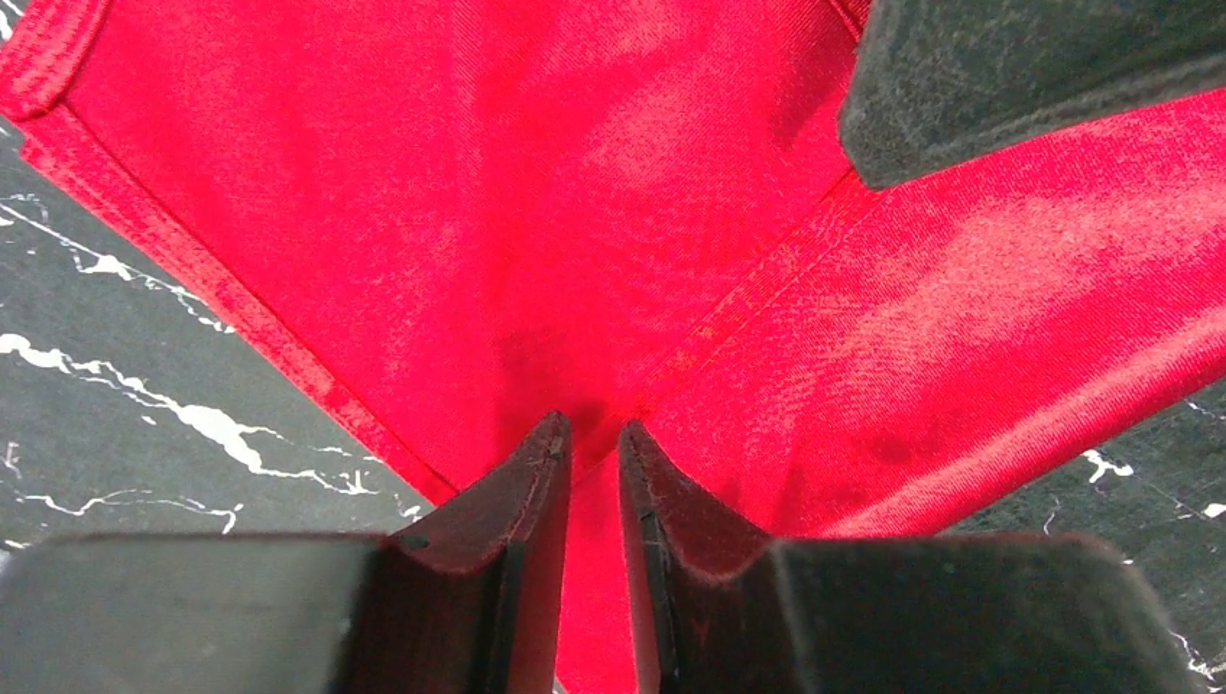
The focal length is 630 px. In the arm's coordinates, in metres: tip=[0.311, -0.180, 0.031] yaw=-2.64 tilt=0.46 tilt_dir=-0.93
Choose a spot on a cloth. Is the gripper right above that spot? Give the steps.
Cloth: pixel (516, 208)
Spot straight below the gripper: (596, 395)
Offset right in the picture ~ -0.019 m
Offset up in the picture ~ 0.048 m
Picture right, in the arm's axes = (cos(yaw), sin(yaw)) = (cos(-2.64), sin(-2.64)) = (-0.877, -0.481)
Picture up, in the arm's axes = (-sin(yaw), cos(yaw)) = (0.481, -0.877)
Move = offset right * picture right + offset up * picture up = -0.019 * (-0.877, -0.481) + 0.048 * (0.481, -0.877) = (0.040, -0.033) m
New position = tip + move = (0.311, -0.180) + (0.040, -0.033) = (0.351, -0.213) m
Length of the move = sqrt(0.040**2 + (-0.033)**2) = 0.052 m
Lined up (within 0.02 m)? 0.052 >= 0.02, so no
